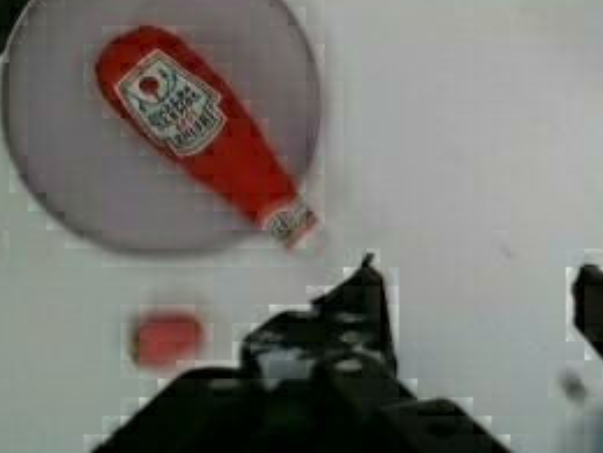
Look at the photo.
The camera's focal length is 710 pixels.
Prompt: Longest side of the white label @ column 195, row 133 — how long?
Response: Roughly 7.3 centimeters.

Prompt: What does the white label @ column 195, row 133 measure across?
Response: Roughly 5.2 centimeters.

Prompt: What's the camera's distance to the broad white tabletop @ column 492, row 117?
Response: Roughly 58.2 centimeters.

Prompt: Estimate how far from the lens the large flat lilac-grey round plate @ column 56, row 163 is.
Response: Roughly 55.1 centimeters.

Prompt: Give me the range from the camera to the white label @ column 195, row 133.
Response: Roughly 52.0 centimeters.

